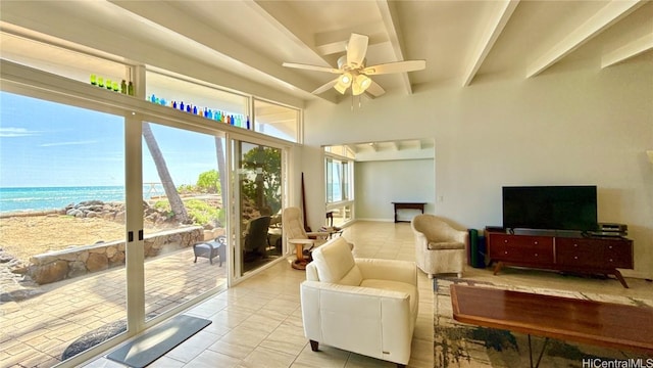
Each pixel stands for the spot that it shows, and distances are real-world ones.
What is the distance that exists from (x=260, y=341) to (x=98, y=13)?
340 cm

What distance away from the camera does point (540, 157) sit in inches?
167

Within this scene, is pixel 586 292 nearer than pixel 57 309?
No

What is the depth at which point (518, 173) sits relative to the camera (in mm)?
4359

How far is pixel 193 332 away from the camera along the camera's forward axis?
103 inches

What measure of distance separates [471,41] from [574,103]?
2.25 metres

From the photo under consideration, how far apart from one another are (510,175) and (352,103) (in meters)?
3.17

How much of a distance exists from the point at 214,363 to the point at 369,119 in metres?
4.63

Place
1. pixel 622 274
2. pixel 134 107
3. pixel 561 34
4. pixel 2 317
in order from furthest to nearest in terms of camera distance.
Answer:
pixel 622 274
pixel 561 34
pixel 134 107
pixel 2 317

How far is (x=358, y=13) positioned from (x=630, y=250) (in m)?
4.76

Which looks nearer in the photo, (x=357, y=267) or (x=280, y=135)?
(x=357, y=267)

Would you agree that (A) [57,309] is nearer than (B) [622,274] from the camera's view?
Yes

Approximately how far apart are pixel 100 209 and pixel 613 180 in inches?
267

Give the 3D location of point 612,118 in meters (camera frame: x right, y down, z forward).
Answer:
(4.41, -1.01, 3.91)

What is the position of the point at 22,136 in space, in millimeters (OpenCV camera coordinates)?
(-2364, -369, 1979)

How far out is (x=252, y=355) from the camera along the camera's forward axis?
2277 millimetres

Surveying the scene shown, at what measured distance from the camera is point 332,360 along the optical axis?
2.19 m

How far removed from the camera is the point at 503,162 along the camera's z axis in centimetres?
443

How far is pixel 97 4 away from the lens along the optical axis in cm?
221

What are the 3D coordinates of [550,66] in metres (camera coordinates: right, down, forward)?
(3.58, -1.87, 4.07)

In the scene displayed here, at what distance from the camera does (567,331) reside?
183 centimetres

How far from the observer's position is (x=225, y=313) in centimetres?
303

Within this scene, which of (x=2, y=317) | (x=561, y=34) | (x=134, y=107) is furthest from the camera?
(x=561, y=34)
